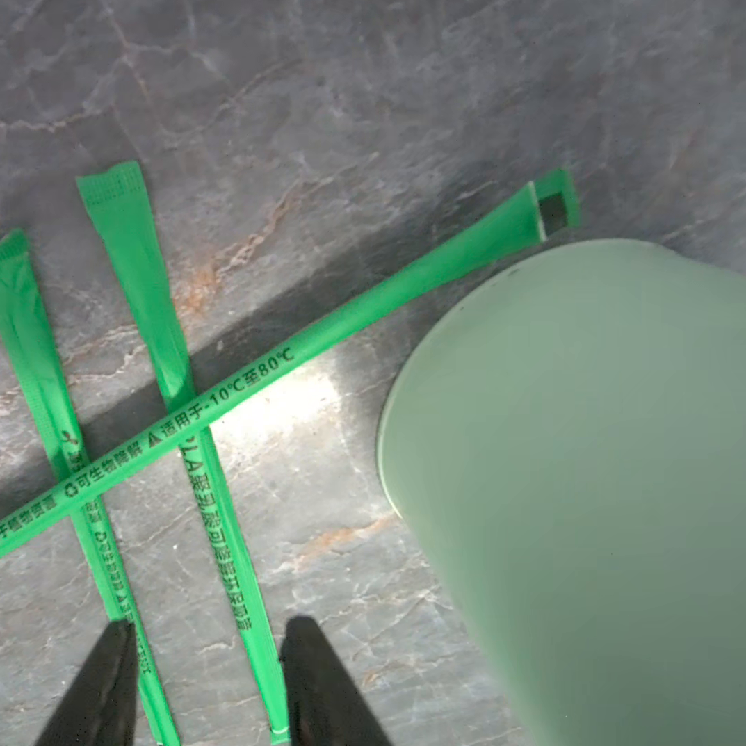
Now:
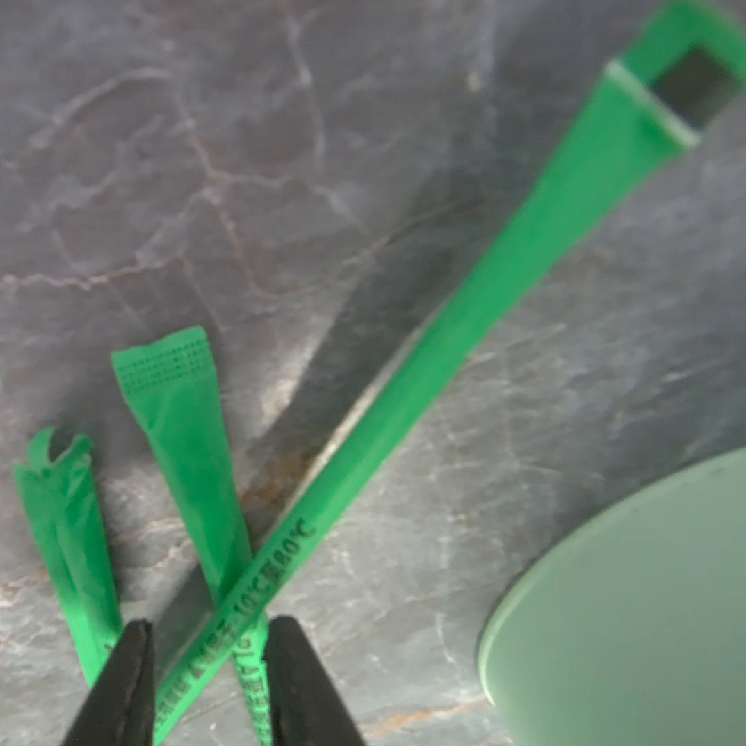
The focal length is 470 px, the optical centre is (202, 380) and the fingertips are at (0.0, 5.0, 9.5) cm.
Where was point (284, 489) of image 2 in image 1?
[203, 298]
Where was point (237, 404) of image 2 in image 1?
[162, 223]
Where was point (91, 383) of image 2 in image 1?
[57, 206]
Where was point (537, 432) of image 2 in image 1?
[378, 245]
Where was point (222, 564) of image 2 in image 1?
[168, 364]
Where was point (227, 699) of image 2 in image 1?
[184, 515]
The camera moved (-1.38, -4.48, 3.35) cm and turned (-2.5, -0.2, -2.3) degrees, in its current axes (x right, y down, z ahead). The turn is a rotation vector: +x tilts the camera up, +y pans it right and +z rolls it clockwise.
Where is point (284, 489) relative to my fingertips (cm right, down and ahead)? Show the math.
Match in image 1: (203, 298)
Lens distortion: small
Corrected for the turn = (203, 298) rotated by (2.5, 0.2, 2.3) degrees = (208, 277)
Shift in y = 277 - 489 = -212 px
Pixels from centre = 277 - 380 = -103 px
Depth = (focal length * move down - pixels from centre * move ahead) / shift = (470 * (-4.48) - (-103) * 3.35) / (-212) = (-2105.6 - (-345.05)) / (-212) = -1760.55 / (-212) = 8.3 cm
Right of the camera = (x - centre x) * depth / focal length = (284 - 202) * 8.3 / 470 = 1.4 cm
Down from the camera = (y - centre y) * depth / focal length = (489 - 380) * 8.3 / 470 = 1.9 cm
From the fingertips = (right, down, depth) - fingertips = (1.4, 1.9, 8.3) - (0.0, 5.0, 9.5) = (1.4, -3.1, -1.2) cm
Would the fingertips close on that exact spot? no
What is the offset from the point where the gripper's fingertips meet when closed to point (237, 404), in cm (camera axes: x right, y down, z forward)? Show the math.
Match in image 1: (162, 223)
Lens distortion: small
Corrected for the turn = (162, 223) rotated by (2.5, 0.2, 2.3) degrees = (170, 198)
Shift in y = 198 - 404 = -206 px
Pixels from centre = 198 - 380 = -182 px
Depth = (focal length * move down - pixels from centre * move ahead) / shift = (470 * (-4.48) - (-182) * 3.35) / (-206) = (-2105.6 - (-609.7)) / (-206) = -1495.9 / (-206) = 7.3 cm
Right of the camera = (x - centre x) * depth / focal length = (237 - 202) * 7.3 / 470 = 0.5 cm
Down from the camera = (y - centre y) * depth / focal length = (404 - 380) * 7.3 / 470 = 0.4 cm
From the fingertips = (right, down, depth) - fingertips = (0.5, 0.4, 7.3) - (0.0, 5.0, 9.5) = (0.5, -4.6, -2.2) cm
Would the fingertips close on that exact spot? no
